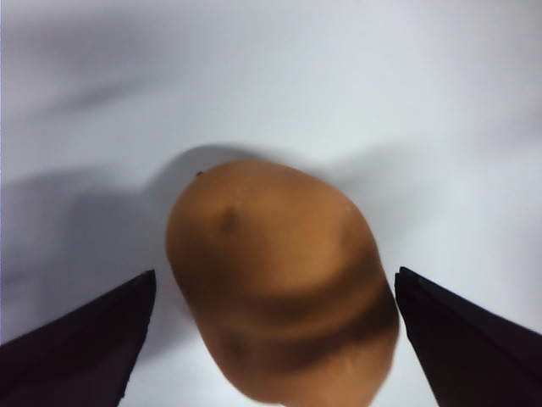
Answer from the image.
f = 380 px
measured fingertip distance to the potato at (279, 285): 0.8 inches
